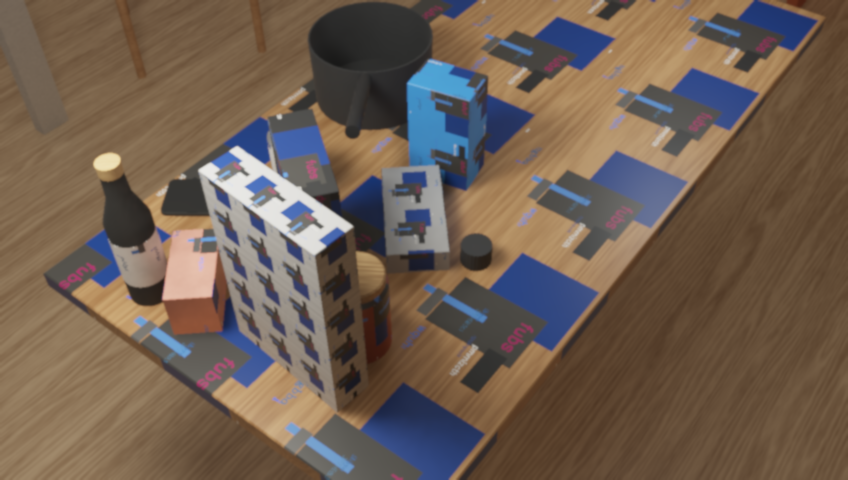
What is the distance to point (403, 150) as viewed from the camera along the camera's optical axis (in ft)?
4.630

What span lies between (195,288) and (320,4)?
211.3 centimetres

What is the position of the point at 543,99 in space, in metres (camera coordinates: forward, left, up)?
(1.497, -0.200, 0.235)

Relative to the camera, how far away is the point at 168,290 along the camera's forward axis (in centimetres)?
112.2

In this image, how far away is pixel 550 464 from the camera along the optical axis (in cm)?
184.4

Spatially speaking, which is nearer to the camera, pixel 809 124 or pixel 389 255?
pixel 389 255

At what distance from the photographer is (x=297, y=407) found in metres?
1.086

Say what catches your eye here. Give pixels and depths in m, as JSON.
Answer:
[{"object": "box", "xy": [195, 283], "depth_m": 1.130}]

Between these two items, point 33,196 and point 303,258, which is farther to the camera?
point 33,196

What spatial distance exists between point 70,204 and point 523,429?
1.347 meters

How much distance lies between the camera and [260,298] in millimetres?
1046

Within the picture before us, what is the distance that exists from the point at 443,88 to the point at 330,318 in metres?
0.429

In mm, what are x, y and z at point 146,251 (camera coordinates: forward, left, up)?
(1129, 350, -15)

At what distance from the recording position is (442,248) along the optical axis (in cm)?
121.2

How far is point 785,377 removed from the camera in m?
1.986

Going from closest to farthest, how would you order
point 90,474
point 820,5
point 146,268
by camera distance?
point 146,268
point 90,474
point 820,5

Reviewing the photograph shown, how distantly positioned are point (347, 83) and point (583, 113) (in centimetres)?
39.2

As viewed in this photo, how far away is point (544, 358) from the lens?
1.133m
